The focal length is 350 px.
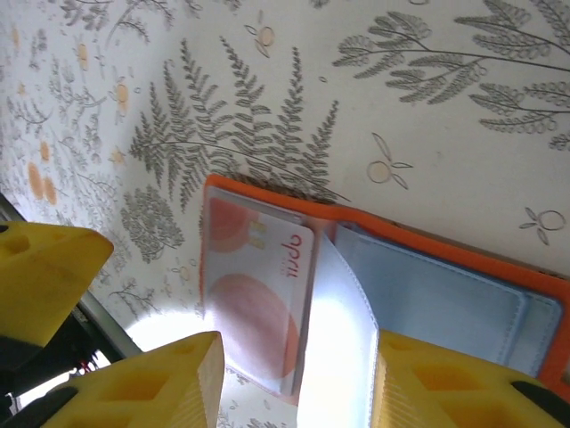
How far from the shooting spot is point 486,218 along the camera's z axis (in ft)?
0.34

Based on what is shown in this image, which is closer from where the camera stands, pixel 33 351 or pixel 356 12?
pixel 356 12

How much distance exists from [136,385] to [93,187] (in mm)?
248

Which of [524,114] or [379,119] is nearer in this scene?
[524,114]

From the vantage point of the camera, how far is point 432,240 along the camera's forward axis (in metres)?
0.11

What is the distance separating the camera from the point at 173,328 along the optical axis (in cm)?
24.1

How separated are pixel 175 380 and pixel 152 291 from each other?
7.86 inches

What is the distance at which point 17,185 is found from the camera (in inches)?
16.29

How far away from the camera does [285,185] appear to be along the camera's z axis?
152 millimetres

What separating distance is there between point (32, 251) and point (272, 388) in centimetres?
11.9

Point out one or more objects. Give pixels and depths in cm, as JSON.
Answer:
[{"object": "holder", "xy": [427, 245], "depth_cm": 11.3}]

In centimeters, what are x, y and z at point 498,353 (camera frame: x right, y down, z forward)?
(6.1, 4.0, 9.9)

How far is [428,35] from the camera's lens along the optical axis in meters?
0.10

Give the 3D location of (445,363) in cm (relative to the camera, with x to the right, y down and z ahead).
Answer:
(3.2, 3.0, 7.0)

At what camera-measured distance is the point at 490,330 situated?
0.10 metres

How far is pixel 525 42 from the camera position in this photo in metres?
0.09

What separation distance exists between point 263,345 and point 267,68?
12.4 centimetres

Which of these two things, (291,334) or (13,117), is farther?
(13,117)
